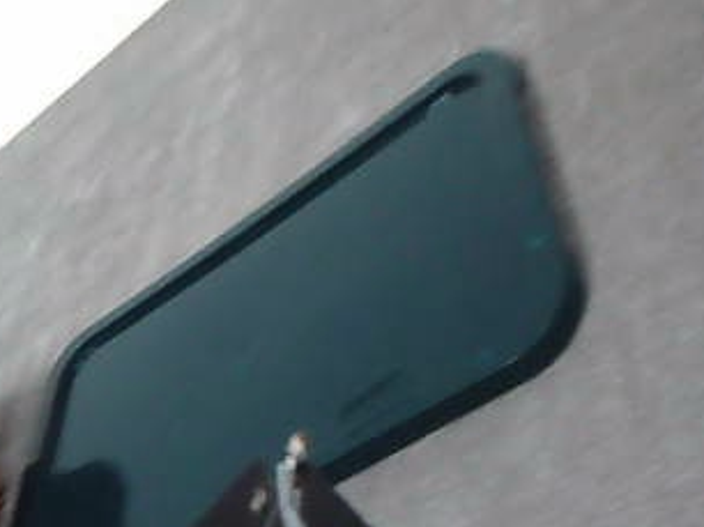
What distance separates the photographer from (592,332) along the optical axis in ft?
0.957

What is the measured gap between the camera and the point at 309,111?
0.497m

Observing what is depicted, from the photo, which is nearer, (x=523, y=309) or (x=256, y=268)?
(x=523, y=309)

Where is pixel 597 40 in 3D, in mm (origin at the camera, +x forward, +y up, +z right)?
(372, 78, 85)

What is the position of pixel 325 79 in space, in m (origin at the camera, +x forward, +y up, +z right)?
(0.508, 0.090, -0.013)

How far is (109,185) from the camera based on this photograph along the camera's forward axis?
2.089 ft

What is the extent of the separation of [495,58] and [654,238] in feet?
0.407

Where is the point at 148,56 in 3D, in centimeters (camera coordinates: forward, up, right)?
(74.1, 14.9, -14.6)

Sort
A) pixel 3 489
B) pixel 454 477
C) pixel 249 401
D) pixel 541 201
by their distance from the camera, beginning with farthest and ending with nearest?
pixel 3 489 → pixel 249 401 → pixel 541 201 → pixel 454 477

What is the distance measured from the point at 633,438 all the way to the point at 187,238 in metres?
0.290

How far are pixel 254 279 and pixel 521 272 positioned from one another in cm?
13.7

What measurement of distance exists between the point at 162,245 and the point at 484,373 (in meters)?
0.263

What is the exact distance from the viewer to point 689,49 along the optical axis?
0.336 m

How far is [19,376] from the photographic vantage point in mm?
547

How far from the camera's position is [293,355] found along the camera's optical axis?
1.208 ft

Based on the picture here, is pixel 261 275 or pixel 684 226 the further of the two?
pixel 261 275

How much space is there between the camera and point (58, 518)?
414 millimetres

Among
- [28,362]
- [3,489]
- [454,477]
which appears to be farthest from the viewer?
[28,362]

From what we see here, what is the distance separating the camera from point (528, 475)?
27.6 cm

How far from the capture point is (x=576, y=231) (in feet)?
1.051

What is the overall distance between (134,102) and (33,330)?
193 millimetres

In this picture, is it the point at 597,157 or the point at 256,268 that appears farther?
the point at 256,268

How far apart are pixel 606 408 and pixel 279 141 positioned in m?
0.266
